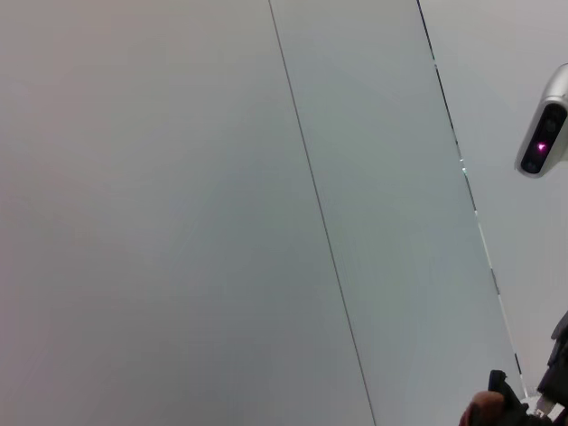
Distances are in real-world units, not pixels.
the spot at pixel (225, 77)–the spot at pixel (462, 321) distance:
514 mm
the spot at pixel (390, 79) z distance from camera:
806 mm
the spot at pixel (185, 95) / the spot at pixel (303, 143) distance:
167 mm
